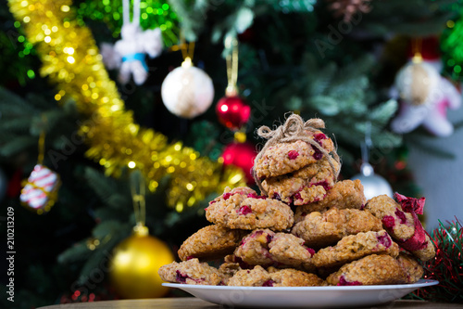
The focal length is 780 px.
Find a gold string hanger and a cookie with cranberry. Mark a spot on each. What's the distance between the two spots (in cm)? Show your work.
Gold string hanger: at (139, 202), depth ≈ 102.9 cm
Cookie with cranberry: at (274, 277), depth ≈ 62.0 cm
Offset in the image plane ≈ 15.9 cm
Depth offset = 102.9 - 62.0 = 40.9 cm
Total distance = sqrt(offset in the image plane^2 + depth offset^2) = sqrt(15.9^2 + 40.9^2) = 43.9 cm
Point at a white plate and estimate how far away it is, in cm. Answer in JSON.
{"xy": [301, 294], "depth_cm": 58.1}
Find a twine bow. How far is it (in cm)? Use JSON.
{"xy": [294, 135], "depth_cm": 66.4}
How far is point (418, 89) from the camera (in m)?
1.186
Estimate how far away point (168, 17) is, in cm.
108.0
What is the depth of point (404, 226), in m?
0.647
